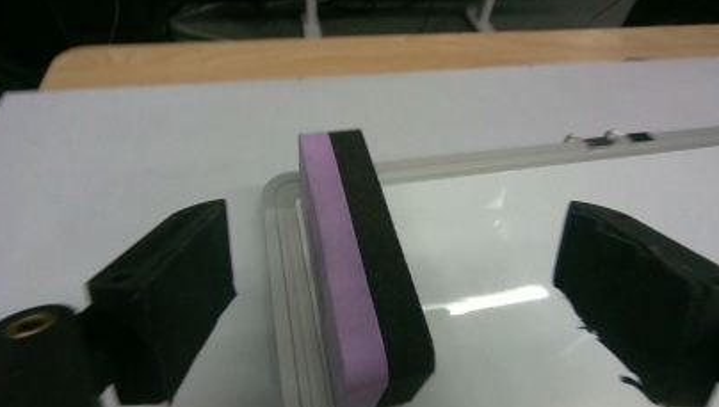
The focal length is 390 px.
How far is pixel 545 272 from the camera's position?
19.1 centimetres

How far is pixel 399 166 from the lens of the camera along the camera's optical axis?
228 mm

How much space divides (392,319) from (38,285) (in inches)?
6.71

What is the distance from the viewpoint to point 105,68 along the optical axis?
0.325m

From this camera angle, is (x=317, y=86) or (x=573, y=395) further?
(x=317, y=86)

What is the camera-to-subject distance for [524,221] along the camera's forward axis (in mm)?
211

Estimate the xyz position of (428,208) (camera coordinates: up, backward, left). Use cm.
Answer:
(-0.3, -21.1, -3.7)

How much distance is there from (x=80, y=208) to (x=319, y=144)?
14.3cm

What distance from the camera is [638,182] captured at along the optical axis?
238 mm

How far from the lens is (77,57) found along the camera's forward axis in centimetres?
33.4

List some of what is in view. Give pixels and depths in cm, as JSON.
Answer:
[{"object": "eraser", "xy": [363, 267], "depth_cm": 12.9}]

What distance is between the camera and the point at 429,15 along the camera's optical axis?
1.828 metres

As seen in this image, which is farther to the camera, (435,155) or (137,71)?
(137,71)

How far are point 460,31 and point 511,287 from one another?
180.2 centimetres

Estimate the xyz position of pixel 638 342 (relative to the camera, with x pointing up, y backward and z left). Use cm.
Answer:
(-2.7, -7.6, -5.5)

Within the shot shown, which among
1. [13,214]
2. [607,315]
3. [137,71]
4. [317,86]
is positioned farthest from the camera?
[137,71]

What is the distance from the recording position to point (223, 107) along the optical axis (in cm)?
27.0

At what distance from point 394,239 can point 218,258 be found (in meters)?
0.067
